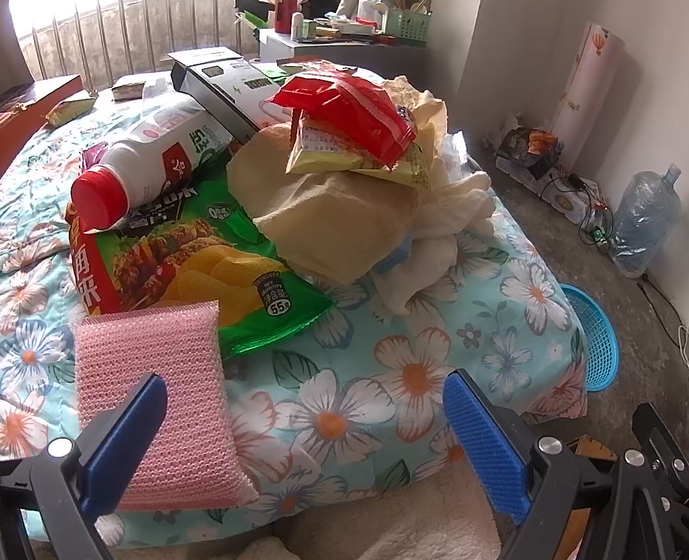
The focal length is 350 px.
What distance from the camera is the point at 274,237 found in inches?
7.95

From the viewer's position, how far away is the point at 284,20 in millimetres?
1021

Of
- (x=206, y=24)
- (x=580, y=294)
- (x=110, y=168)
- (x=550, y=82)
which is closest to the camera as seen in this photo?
(x=110, y=168)

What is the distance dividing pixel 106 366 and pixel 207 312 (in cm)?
6.5

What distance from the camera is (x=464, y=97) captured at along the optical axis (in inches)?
50.63

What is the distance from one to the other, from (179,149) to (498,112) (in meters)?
1.650

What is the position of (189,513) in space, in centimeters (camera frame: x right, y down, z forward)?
(-8.6, 13.8, 15.4)

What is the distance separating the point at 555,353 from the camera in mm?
239

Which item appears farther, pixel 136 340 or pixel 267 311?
pixel 267 311

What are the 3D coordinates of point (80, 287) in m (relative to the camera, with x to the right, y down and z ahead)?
(-0.180, 0.005, 0.188)

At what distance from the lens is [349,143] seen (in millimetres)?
213

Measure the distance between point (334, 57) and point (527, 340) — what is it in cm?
113.8

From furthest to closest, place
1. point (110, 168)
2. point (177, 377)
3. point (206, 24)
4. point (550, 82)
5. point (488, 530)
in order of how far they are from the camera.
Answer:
point (206, 24), point (550, 82), point (488, 530), point (110, 168), point (177, 377)

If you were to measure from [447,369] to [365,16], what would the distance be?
56.84 inches

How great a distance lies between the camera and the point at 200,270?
201mm

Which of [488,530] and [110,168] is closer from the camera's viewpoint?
[110,168]

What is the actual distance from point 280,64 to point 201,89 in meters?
0.340

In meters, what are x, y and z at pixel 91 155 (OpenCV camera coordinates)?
(-0.265, -0.135, 0.279)

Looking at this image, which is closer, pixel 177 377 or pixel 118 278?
pixel 177 377

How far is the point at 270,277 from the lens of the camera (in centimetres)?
21.1

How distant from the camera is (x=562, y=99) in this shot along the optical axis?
45.48 inches

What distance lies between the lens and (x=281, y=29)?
1.054 metres

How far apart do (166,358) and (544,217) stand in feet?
4.689
